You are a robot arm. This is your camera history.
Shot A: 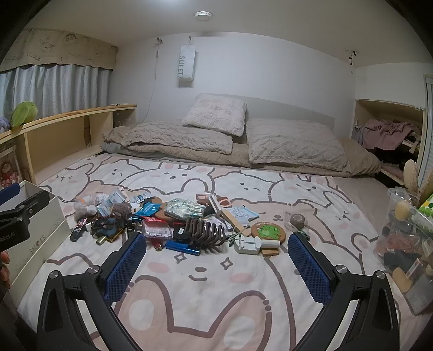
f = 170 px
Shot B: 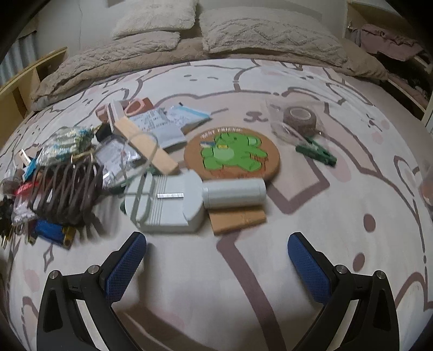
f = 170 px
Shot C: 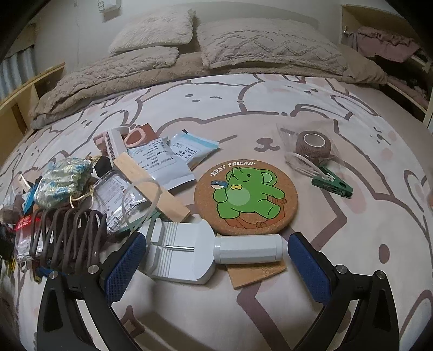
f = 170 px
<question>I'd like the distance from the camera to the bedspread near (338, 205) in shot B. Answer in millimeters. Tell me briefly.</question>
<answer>Estimated at 128 millimetres.</answer>
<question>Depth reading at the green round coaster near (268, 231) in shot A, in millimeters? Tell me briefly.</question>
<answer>Depth: 418 millimetres.</answer>
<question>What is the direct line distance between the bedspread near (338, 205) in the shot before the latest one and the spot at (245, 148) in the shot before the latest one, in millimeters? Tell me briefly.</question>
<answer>Roughly 109 millimetres.</answer>
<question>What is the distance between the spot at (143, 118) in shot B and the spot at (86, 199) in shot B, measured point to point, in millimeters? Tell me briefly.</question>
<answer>Estimated: 125 millimetres.</answer>
